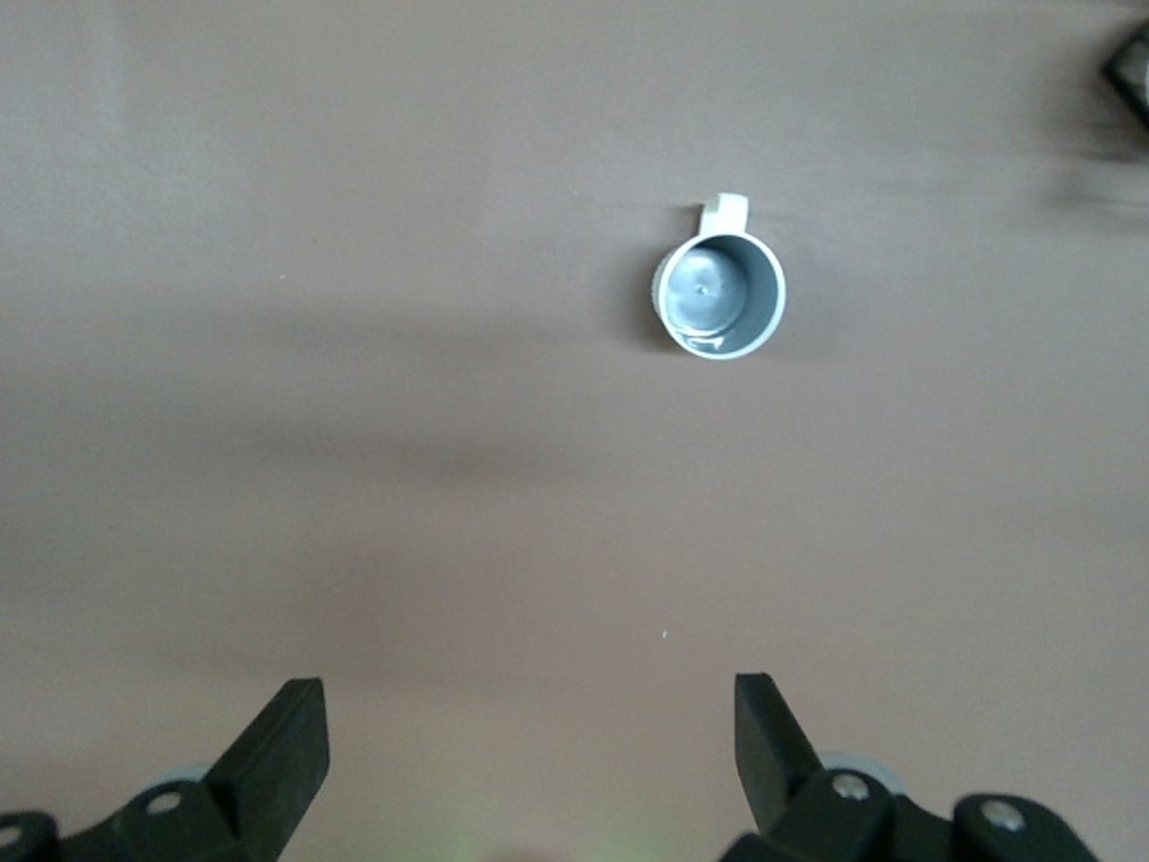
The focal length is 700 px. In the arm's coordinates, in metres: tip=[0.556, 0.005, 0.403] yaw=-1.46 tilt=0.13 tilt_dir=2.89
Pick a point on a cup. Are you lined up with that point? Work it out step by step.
Cup: at (720, 286)
Going straight down, the gripper lands at: (583, 389)
Error right in the picture ≈ 0.106 m
Error up in the picture ≈ 0.082 m
Picture right, in the arm's axes = (cos(yaw), sin(yaw)) = (cos(-1.46), sin(-1.46)) = (0.111, -0.994)
Picture up, in the arm's axes = (-sin(yaw), cos(yaw)) = (0.994, 0.111)
Move = error right × picture right + error up × picture up = 0.106 × (0.111, -0.994) + 0.082 × (0.994, 0.111) = (0.093, -0.096) m
Target = tip + move = (0.556, 0.005) + (0.093, -0.096) = (0.649, -0.091) m
Length of the move = √(0.093² + (-0.096)²) = 0.134 m
Lined up (within 0.02 m)? 0.134 ≥ 0.02, so no
